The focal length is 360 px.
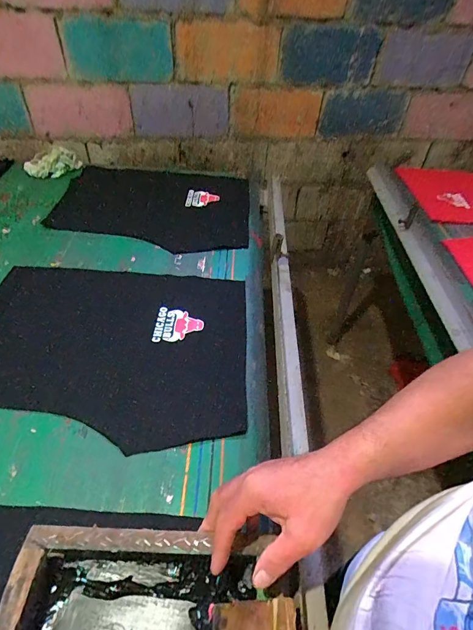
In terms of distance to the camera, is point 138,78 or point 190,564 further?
point 138,78

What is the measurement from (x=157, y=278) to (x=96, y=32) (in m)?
1.10

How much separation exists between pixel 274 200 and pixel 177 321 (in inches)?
19.64

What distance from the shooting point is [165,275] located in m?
0.73

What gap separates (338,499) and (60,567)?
31.0 centimetres

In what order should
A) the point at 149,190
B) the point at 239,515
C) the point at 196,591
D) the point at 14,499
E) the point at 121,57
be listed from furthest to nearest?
the point at 121,57 > the point at 149,190 > the point at 14,499 > the point at 196,591 > the point at 239,515

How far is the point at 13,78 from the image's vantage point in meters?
1.38

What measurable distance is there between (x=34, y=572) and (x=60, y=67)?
5.240 ft

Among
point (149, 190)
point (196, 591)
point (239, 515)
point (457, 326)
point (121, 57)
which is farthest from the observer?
point (121, 57)

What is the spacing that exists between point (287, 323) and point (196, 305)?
17.5 cm

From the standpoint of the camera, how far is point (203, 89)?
1.45m

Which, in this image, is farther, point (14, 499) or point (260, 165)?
point (260, 165)

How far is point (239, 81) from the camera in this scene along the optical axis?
1.52 m

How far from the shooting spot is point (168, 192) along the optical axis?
3.349 feet

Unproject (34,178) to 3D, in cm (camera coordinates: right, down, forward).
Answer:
(-54.6, -36.8, 97.8)

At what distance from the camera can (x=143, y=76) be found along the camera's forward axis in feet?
4.63

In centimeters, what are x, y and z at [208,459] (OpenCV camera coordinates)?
(-3.9, 19.9, 49.7)

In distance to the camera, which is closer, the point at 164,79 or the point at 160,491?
the point at 160,491

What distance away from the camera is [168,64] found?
1.37 m

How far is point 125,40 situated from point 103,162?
1.656 ft

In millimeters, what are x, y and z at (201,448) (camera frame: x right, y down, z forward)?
(-49, 186, 505)

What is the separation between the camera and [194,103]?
4.998 feet

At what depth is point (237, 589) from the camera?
397 mm
